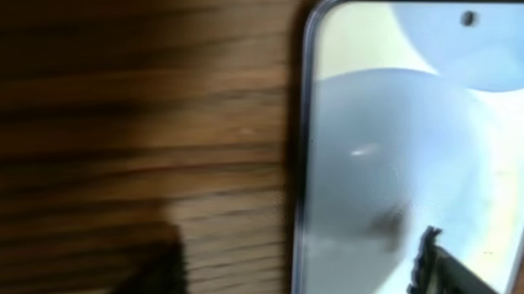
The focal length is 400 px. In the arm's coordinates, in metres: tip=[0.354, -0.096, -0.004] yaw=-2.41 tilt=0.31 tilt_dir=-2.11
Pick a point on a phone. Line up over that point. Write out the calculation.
Phone: at (440, 67)
Going straight down, the gripper lands at: (271, 245)
Error right in the picture ~ 0.041 m
Error up in the picture ~ 0.045 m
Picture right, in the arm's axes = (cos(yaw), sin(yaw)) = (cos(-2.41), sin(-2.41)) = (-0.744, -0.668)
Picture up, in the arm's axes = (-sin(yaw), cos(yaw)) = (0.668, -0.744)
Move = error right * picture right + error up * picture up = 0.041 * (-0.744, -0.668) + 0.045 * (0.668, -0.744) = (0.000, -0.061) m
New position = tip + move = (0.354, -0.096) + (0.000, -0.061) = (0.354, -0.157) m
Distance to move = sqrt(0.000**2 + (-0.061)**2) = 0.061 m
Lined up already (within 0.02 m)? 0.061 >= 0.02, so no
